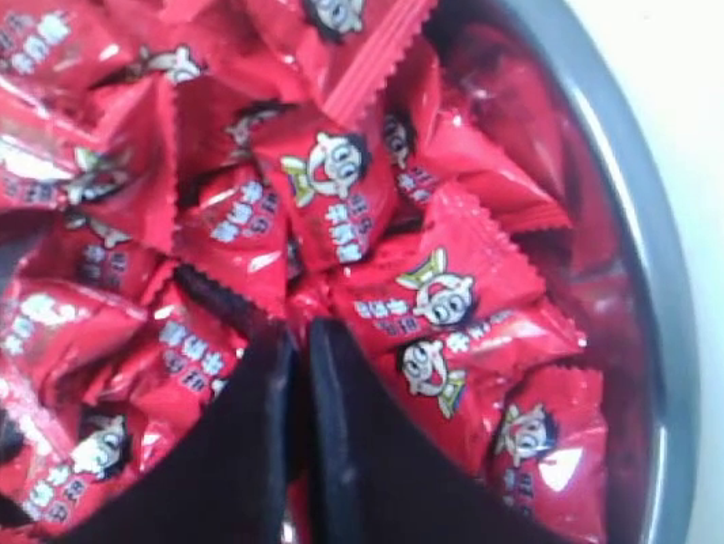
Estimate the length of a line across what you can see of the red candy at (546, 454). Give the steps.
Real size ≈ 2.0 cm
Opposite edges: (495, 454), (603, 456)
Size in pixels = sqrt((603 - 495)^2 + (456 - 454)^2) = 108 px
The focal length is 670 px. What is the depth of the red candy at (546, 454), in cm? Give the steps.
Distance = focal length * real size / size in pixels = 670 * 2.0 / 108 = 12.4 cm
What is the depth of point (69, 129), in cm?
10.8
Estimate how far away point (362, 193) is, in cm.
12.3
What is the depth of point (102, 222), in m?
0.119
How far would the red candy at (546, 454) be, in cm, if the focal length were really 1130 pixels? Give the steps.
Distance = focal length * real size / size in pixels = 1130 * 2.0 / 108 = 20.9 cm
